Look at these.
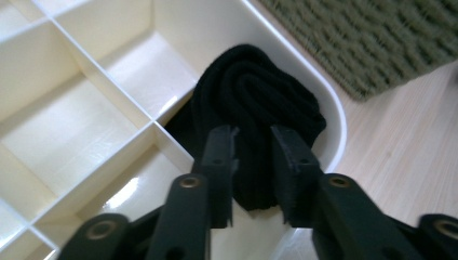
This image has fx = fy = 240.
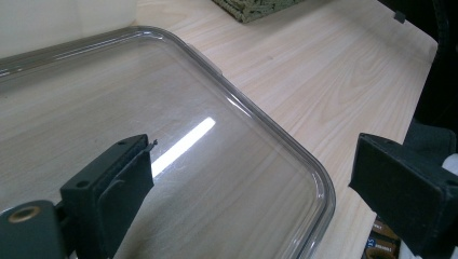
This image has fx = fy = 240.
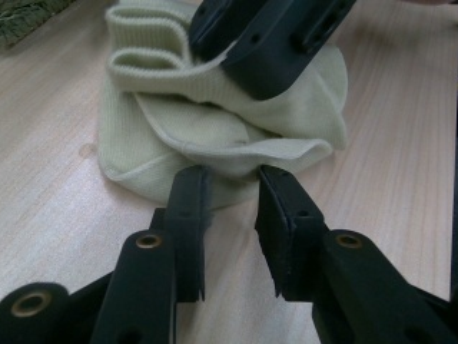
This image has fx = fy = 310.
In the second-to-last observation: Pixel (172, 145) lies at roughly 14.9 centimeters from the camera.
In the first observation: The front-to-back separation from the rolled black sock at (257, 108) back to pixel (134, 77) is 5.4 centimeters.
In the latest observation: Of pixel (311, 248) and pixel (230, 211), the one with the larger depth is pixel (230, 211).
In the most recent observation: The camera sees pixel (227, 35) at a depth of 8.6 centimeters.
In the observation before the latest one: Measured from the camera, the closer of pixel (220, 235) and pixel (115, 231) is pixel (115, 231).
